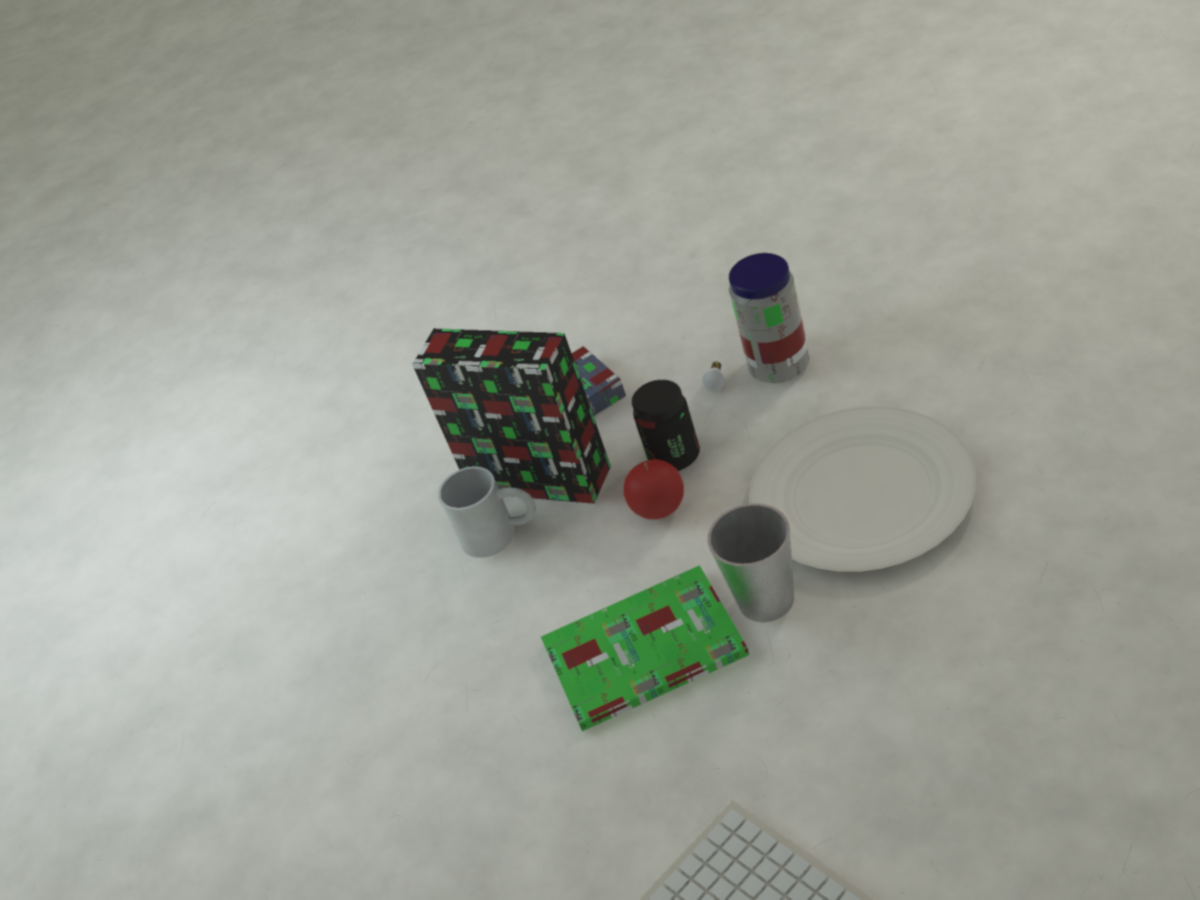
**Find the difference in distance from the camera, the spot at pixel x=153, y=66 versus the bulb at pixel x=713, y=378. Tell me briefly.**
About 1.06 meters further away.

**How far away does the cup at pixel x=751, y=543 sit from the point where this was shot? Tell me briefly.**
It's roughly 1.52 meters from the lens.

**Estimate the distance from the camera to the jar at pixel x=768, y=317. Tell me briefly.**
Roughly 1.69 meters from the viewpoint.

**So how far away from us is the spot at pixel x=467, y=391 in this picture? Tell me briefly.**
The depth is 1.62 meters.

